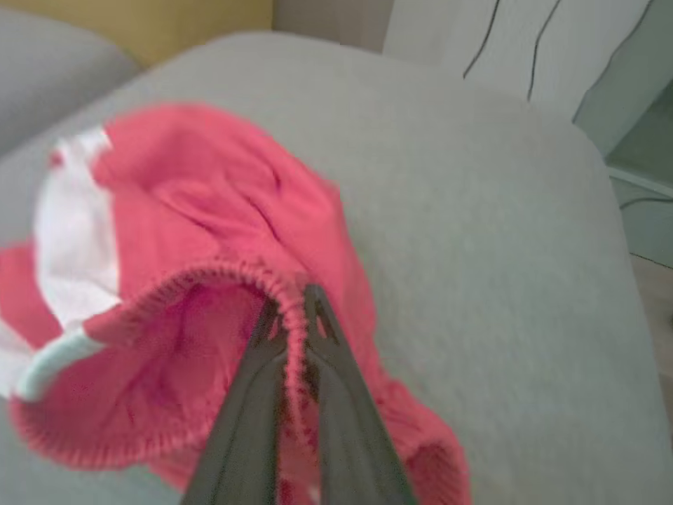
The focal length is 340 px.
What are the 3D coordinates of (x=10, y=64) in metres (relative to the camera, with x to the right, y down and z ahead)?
(-0.410, -0.240, 0.381)

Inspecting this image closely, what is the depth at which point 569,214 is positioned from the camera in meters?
0.308

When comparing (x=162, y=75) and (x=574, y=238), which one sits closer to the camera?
(x=574, y=238)

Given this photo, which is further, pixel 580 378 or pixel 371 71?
pixel 371 71

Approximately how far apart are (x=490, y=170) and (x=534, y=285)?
4.94 inches

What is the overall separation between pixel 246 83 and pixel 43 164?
8.42 inches

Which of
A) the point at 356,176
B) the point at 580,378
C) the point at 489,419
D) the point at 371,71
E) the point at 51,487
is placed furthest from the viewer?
the point at 371,71

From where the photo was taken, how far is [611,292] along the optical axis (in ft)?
0.857

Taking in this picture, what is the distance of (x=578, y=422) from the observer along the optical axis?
0.188 metres

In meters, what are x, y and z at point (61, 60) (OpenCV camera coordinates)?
(-0.370, -0.261, 0.420)

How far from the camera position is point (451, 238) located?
0.252 metres

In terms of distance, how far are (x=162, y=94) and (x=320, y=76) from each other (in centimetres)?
17.9

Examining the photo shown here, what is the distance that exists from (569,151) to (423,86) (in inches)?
6.84

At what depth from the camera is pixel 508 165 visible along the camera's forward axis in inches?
13.35

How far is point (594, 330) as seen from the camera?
0.233m

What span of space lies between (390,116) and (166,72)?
260mm

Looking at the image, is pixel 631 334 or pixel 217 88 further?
pixel 217 88

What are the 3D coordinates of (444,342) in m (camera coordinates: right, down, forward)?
(0.059, 0.050, 0.194)

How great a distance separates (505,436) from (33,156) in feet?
1.262

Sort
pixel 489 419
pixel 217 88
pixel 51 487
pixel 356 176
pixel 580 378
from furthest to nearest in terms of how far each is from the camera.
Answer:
pixel 217 88 → pixel 356 176 → pixel 580 378 → pixel 489 419 → pixel 51 487

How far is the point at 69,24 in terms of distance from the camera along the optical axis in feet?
1.545

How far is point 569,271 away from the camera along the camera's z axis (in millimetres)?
262

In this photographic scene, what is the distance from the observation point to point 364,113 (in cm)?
35.3
